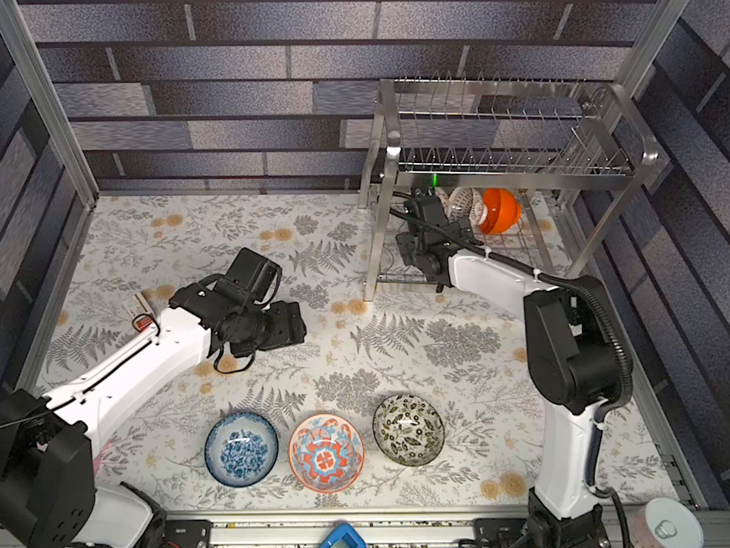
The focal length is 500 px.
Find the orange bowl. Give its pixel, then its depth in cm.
(504, 207), 106.4 cm
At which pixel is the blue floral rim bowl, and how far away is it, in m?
(241, 449), 0.839 m
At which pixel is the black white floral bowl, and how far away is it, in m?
(409, 430), 0.861 m
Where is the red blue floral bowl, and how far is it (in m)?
(326, 453), 0.838 m
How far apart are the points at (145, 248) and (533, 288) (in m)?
0.834
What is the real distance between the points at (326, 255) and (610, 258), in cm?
63.5
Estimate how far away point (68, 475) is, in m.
0.414
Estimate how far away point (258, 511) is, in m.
0.796
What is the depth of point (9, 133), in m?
0.947
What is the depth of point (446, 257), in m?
0.737
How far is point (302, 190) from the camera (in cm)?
127.1
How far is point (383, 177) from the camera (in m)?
0.780
